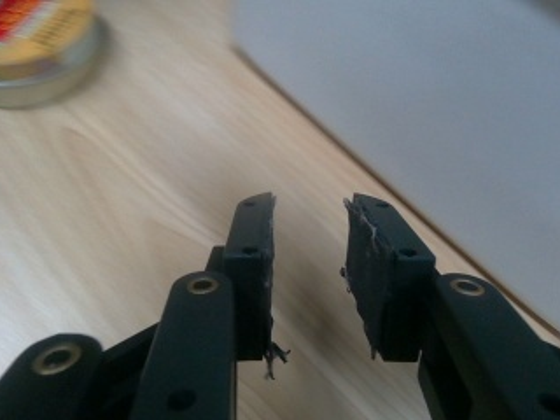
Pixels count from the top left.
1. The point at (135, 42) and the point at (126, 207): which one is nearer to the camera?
point at (126, 207)
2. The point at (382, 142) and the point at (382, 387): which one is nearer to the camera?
point at (382, 387)
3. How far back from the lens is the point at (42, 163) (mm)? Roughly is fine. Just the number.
149
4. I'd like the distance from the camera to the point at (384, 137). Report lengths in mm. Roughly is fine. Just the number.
155
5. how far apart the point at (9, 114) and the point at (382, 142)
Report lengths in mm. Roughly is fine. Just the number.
157
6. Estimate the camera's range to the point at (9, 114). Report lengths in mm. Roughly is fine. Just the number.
158
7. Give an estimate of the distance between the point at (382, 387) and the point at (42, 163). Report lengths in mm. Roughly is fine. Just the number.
153
